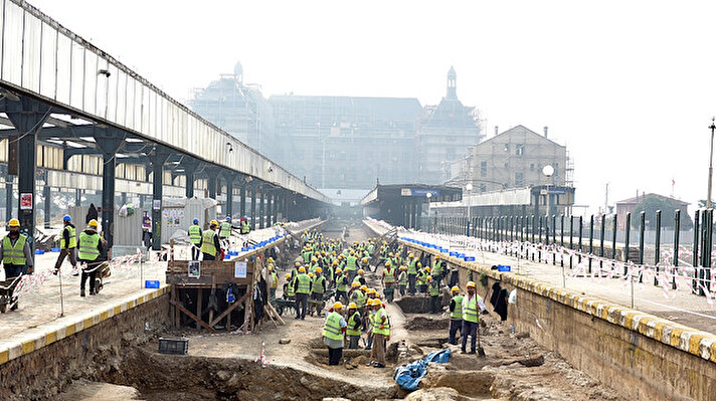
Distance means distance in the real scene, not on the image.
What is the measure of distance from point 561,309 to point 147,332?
9.16 meters

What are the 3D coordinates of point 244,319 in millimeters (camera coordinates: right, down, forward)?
(-2935, 3079, 20391)

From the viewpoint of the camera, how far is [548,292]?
59.1 ft

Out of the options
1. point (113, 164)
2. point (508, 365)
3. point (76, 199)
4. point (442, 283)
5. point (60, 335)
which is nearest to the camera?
point (60, 335)

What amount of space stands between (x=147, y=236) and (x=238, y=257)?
526 centimetres

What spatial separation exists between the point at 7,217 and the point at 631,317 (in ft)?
121

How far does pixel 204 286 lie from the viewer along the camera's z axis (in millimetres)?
20031

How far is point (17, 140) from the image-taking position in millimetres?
20297

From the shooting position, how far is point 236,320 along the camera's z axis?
20.9m

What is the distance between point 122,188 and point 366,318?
38590mm

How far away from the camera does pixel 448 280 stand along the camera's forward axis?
1362 inches

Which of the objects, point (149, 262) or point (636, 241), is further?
point (636, 241)

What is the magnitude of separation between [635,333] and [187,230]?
95.5 ft

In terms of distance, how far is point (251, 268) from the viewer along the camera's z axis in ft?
66.4

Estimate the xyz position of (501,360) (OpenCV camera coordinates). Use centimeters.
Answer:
(314, 350, 1720)

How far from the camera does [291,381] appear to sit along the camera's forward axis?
15.9 metres

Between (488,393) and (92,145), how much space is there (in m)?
26.9

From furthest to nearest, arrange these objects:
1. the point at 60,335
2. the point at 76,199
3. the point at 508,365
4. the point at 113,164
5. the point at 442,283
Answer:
the point at 76,199 > the point at 442,283 > the point at 113,164 > the point at 508,365 > the point at 60,335

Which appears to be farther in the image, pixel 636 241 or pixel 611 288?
pixel 636 241

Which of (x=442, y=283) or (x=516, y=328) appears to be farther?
(x=442, y=283)

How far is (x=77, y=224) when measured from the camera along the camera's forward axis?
102 ft

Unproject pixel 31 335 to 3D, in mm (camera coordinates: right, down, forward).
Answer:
(-4779, 1973, 11508)

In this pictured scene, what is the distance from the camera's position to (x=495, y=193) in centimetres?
6862
